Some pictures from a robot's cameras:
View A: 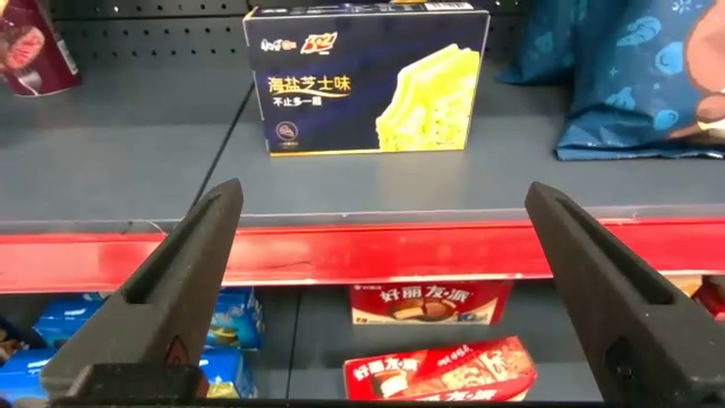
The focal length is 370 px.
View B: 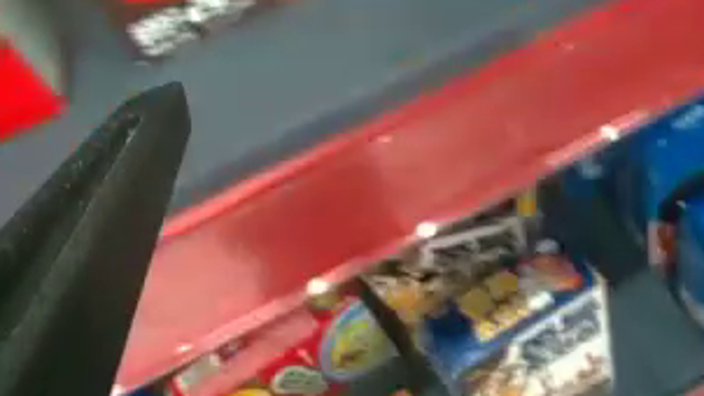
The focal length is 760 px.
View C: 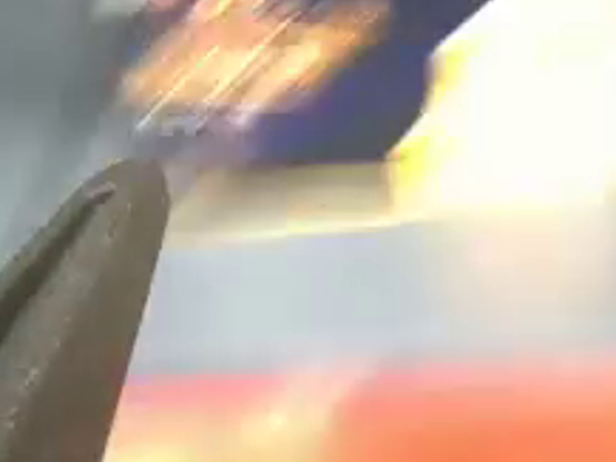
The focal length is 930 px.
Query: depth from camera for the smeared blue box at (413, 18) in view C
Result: 30.1 centimetres
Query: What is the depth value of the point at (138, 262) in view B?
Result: 10.9 centimetres
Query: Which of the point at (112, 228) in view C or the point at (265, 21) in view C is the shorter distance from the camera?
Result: The point at (112, 228) in view C
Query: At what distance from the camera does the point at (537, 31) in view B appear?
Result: 22.6 centimetres
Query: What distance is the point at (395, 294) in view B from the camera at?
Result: 53.7 centimetres
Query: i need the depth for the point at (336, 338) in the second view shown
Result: 56.8 centimetres
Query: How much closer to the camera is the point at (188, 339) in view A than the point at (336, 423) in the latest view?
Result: 19.2 centimetres
